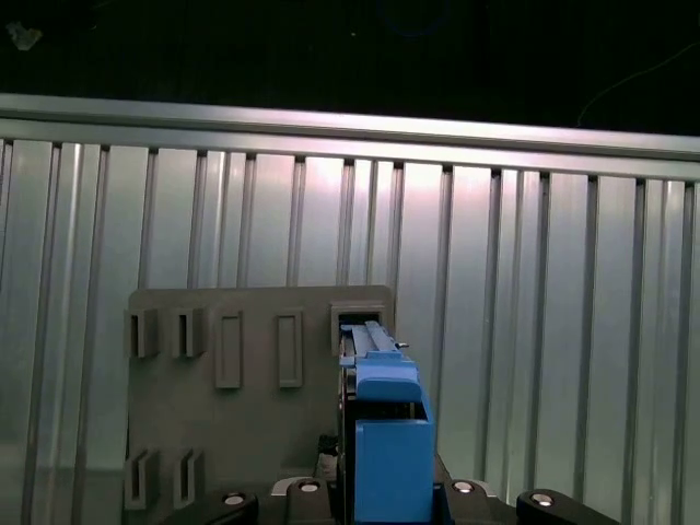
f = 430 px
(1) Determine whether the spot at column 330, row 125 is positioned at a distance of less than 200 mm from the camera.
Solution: nope
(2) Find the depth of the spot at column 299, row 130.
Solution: approx. 347 mm
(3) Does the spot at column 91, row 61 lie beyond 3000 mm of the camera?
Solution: nope
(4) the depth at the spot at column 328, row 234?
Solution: approx. 346 mm
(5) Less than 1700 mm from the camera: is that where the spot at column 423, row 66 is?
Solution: yep
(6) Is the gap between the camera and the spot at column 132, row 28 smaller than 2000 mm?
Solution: yep
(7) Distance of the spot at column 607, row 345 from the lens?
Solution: approx. 346 mm
